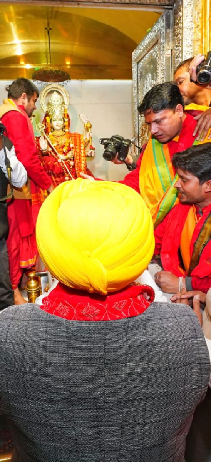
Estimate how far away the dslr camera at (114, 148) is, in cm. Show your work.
Endpoints: (100, 143), (132, 143)
Physical size ≈ 23.4 cm
Size in pixels = 132 - 100 = 32 px
Focal length ≈ 330 px
Distance from the camera = focal length · physical size / size in pixels = 330 · 23.4 / 32 = 241.3 cm
